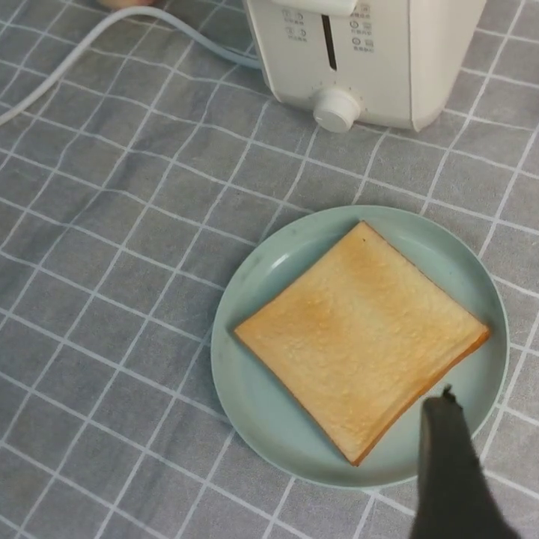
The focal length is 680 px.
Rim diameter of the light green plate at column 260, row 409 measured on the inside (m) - 0.177 meters
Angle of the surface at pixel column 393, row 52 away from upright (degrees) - 1°
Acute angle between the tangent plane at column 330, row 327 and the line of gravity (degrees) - 74°
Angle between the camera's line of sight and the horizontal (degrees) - 61°
